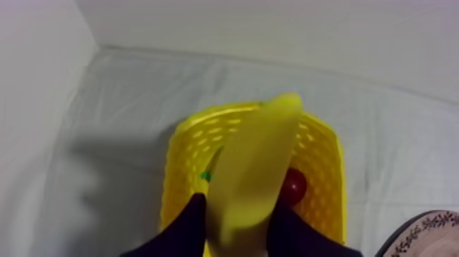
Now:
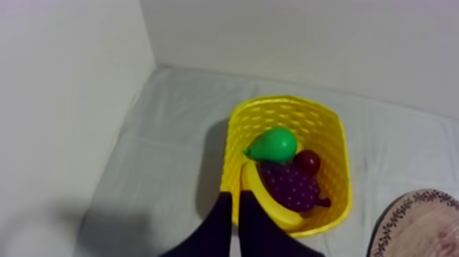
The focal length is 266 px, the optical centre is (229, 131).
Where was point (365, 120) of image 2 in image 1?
[369, 115]
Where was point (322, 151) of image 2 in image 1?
[309, 172]
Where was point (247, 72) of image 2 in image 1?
[212, 48]
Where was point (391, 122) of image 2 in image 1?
[402, 117]
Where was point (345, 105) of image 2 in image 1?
[344, 93]
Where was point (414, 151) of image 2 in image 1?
[428, 157]
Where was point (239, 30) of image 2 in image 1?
out of view
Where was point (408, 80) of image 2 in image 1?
[427, 64]
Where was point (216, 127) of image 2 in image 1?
[169, 132]
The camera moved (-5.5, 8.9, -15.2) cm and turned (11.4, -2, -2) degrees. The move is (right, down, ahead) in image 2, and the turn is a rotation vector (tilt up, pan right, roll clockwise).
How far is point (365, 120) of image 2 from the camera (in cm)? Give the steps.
Same point in image 1: (369, 115)
Lens distortion: too large to triangulate
Depth ≈ 56.0 cm
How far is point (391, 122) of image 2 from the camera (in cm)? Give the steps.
Same point in image 1: (402, 117)
Lens distortion: too large to triangulate
Depth ≈ 55.2 cm
